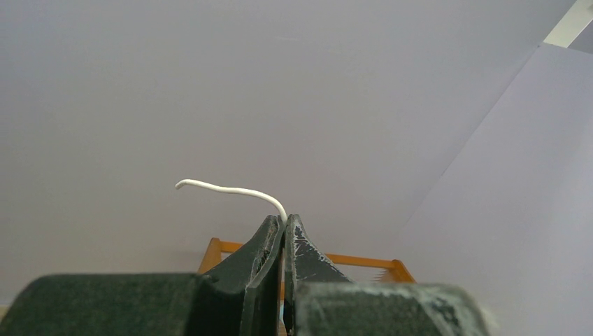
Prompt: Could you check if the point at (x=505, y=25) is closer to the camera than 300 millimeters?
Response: no

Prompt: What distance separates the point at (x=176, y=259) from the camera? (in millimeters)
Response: 695 millimeters

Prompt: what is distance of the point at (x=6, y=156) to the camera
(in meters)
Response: 0.463 meters

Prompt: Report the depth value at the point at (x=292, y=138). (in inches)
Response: 24.6 inches

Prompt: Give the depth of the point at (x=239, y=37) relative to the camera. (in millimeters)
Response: 481 millimeters

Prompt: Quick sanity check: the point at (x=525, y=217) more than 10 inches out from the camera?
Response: yes

